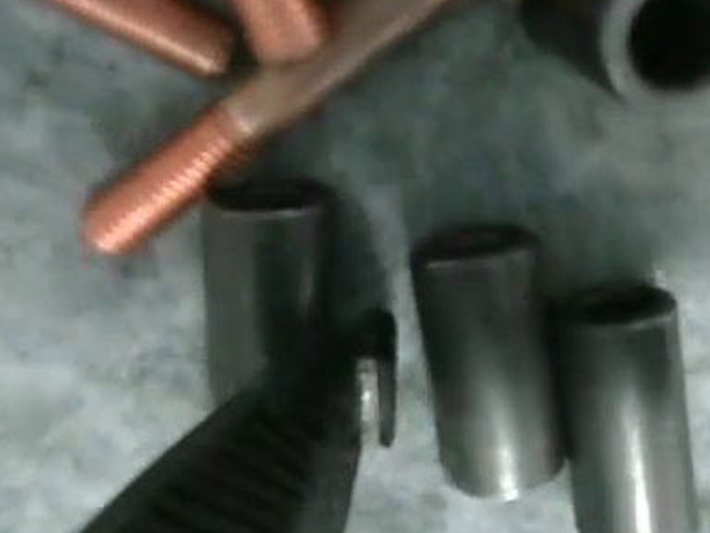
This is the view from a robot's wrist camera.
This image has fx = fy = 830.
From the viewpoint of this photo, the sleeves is 11 centimetres away.
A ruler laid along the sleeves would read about 4 centimetres.
